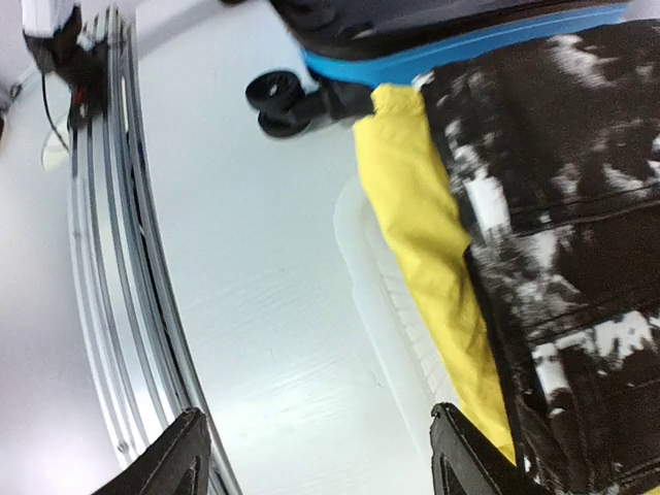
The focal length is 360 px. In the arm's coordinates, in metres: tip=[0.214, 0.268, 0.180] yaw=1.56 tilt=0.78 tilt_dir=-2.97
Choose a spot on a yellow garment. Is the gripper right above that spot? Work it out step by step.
Yellow garment: pixel (404, 177)
Spot straight below the gripper: (363, 381)
Offset right in the image ≈ 0.034 m
Offset up in the image ≈ 0.110 m
Image right, in the arm's axes = (cos(yaw), sin(yaw)) = (cos(1.56), sin(1.56)) = (0.011, 1.000)
Image up, in the arm's axes = (-sin(yaw), cos(yaw)) = (-1.000, 0.011)
Move = offset right × image right + offset up × image up = 0.034 × (0.011, 1.000) + 0.110 × (-1.000, 0.011) = (-0.110, 0.035) m
Target = tip + move = (0.214, 0.268) + (-0.110, 0.035) = (0.104, 0.303) m
Length of the move = √((-0.110)² + 0.035²) = 0.115 m
Lined up (within 0.02 m)? 0.115 ≥ 0.02, so no
